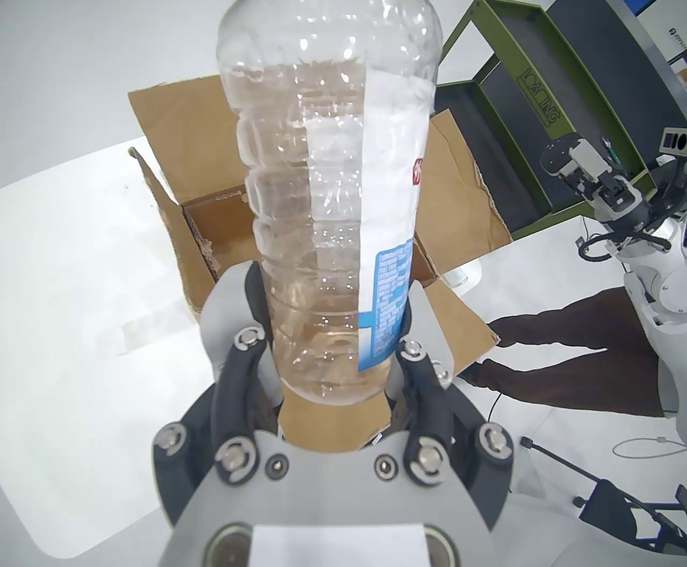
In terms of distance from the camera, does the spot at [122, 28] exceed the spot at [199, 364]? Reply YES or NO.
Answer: YES
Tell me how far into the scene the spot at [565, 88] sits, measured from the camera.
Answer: approximately 73.3 cm
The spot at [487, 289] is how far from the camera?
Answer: approximately 144.1 cm
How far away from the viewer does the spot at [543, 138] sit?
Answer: approximately 94.0 cm
